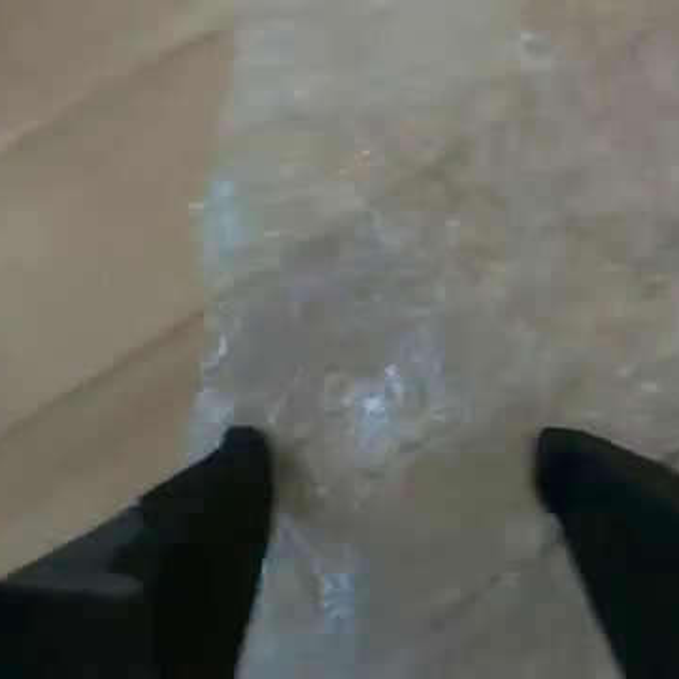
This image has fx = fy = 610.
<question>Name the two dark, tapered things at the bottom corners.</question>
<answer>gripper fingers</answer>
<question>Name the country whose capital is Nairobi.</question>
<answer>Kenya</answer>
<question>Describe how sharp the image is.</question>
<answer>blurry and low in detail</answer>
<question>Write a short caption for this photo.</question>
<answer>Two dark gripper fingers reach toward crinkly, shiny clear plastic next to a plain tan surface.</answer>
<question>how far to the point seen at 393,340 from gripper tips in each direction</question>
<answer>5 mm left, then 23 mm up, then 4 mm back</answer>
